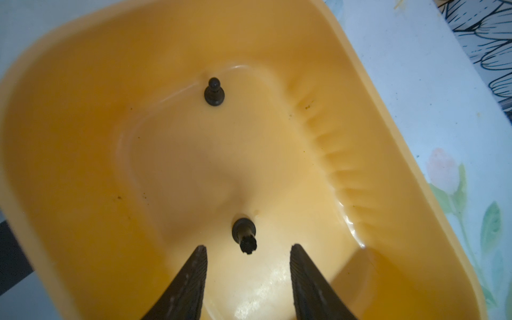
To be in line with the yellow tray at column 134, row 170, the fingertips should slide 8.1 centimeters left.
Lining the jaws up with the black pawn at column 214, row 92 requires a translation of 2.5 centimeters left and 6.5 centimeters up.
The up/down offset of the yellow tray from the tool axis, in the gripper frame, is 2.1 centimeters up.
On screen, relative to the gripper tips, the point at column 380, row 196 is higher.
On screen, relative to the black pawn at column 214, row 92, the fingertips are lower.
